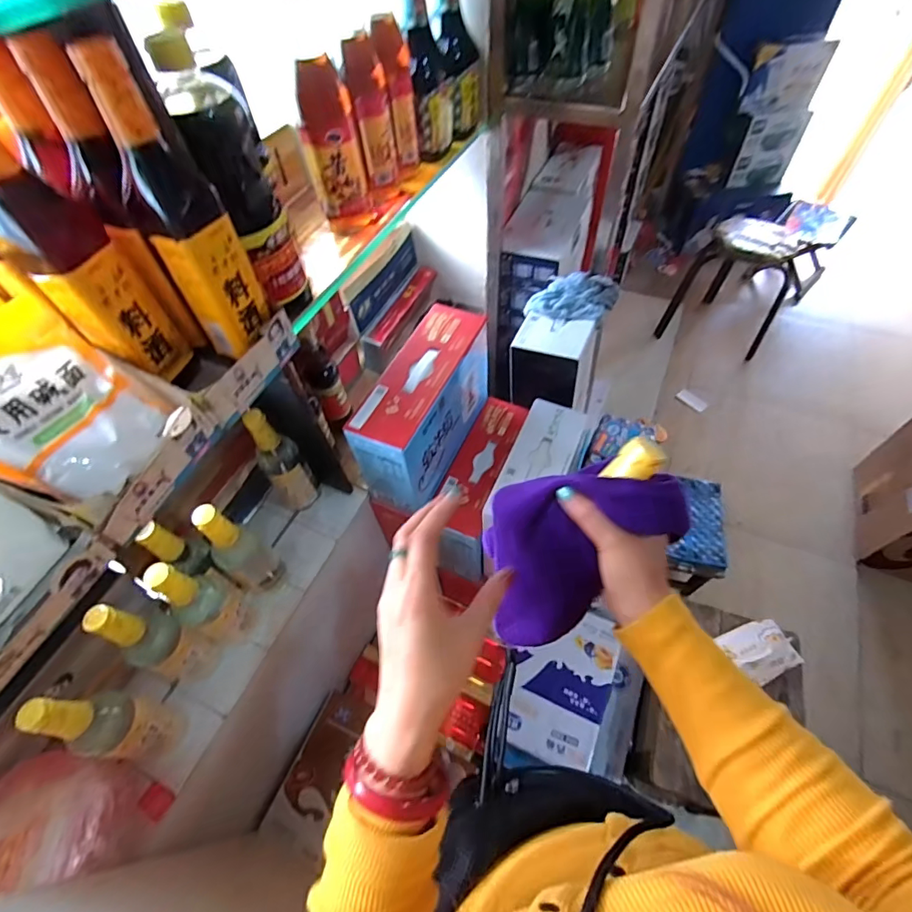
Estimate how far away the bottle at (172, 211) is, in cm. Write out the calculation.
Edge pixels: (79, 38), (254, 343)
Physical size: about 30.1 cm
Apparent size = sqrt((254 - 79)^2 + (343 - 38)^2) = 352 px
Focal length: about 460 px
Distance from the camera = focal length * physical size / apparent size = 460 * 30.1 / 352 = 39.3 cm
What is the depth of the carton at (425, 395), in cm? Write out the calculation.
Edge pixels: (471, 311), (371, 497)
Physical size: about 38.6 cm
Apparent size = sqrt((471 - 371)^2 + (497 - 311)^2) = 211 px
Distance from the camera = focal length * physical size / apparent size = 460 * 38.6 / 211 = 84.2 cm
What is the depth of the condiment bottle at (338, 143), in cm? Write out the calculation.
Edge pixels: (311, 57), (352, 231)
Physical size: about 22.5 cm
Apparent size = sqrt((352 - 311)^2 + (231 - 57)^2) = 179 px
Distance from the camera = focal length * physical size / apparent size = 460 * 22.5 / 179 = 57.8 cm
